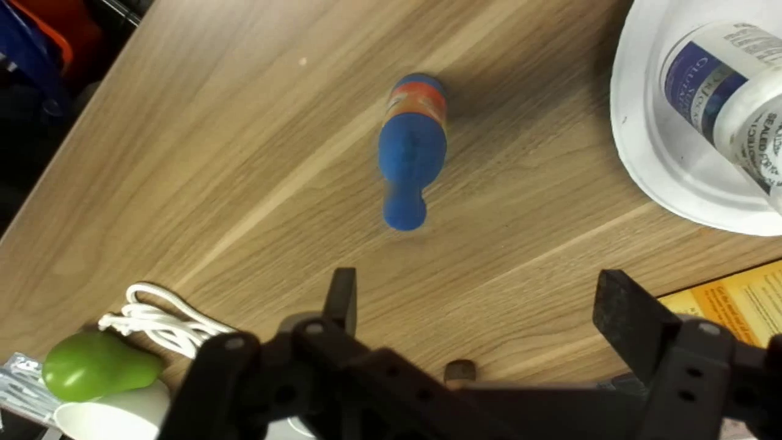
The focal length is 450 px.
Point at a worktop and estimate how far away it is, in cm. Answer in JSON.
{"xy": [519, 201], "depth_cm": 29.9}
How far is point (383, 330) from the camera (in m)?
0.404
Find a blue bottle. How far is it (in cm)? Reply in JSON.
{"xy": [410, 150], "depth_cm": 19.4}
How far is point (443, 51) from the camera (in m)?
0.241
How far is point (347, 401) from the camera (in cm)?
9.5
